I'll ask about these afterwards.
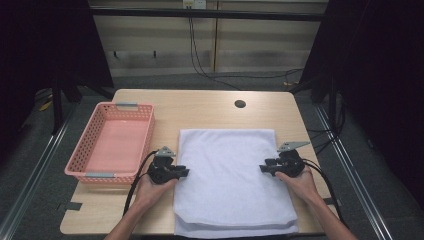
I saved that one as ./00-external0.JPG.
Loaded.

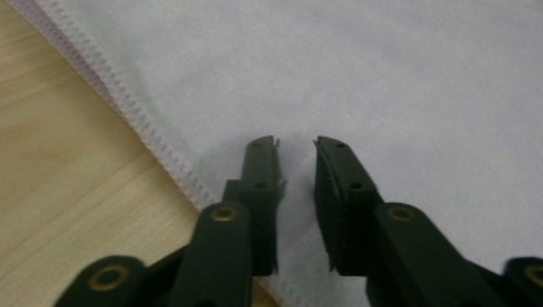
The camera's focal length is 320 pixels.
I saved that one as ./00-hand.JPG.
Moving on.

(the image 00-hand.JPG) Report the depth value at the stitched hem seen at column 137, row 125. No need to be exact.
9 centimeters
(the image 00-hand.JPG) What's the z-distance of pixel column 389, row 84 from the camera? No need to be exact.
15 centimeters
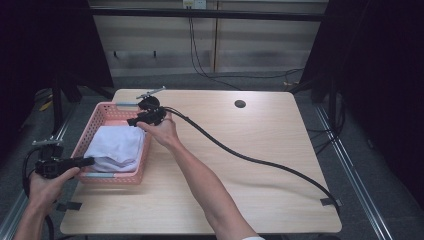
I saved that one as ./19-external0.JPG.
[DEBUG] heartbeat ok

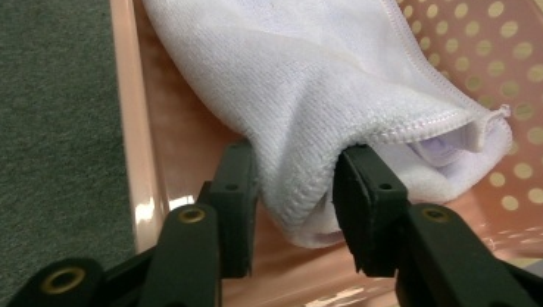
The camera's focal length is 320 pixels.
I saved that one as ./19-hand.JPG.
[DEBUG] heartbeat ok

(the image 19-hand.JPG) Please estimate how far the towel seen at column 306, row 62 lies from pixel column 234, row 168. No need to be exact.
5 centimeters
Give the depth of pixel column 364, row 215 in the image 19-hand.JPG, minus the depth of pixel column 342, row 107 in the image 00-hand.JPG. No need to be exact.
-5 centimeters
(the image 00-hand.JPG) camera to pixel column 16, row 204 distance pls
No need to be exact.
9 centimeters
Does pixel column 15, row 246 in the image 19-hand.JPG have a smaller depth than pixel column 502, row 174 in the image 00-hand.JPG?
no
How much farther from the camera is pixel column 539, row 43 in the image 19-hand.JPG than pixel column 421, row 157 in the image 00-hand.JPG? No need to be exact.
4 centimeters
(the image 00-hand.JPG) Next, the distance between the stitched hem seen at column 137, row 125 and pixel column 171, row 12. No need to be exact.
6 centimeters
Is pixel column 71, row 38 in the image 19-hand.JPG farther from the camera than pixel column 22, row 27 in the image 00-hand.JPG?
yes
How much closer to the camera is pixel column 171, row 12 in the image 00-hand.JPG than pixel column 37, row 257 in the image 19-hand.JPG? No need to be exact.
60 centimeters
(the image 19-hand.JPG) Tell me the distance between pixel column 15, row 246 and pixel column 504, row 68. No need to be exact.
93 centimeters
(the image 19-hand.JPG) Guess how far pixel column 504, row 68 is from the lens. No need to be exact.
19 centimeters
